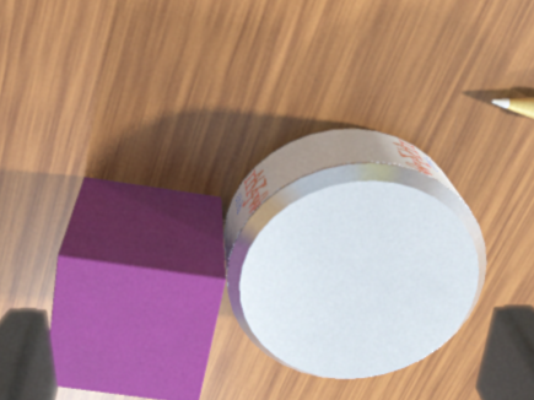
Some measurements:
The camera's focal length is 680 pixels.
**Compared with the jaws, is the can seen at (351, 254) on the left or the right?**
right

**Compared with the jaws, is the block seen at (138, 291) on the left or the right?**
left

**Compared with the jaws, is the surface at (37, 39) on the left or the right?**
left

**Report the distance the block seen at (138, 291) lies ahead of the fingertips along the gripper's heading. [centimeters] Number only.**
7.8

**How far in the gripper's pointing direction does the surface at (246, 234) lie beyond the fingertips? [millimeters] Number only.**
97

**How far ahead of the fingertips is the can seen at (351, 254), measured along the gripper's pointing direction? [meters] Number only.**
0.094

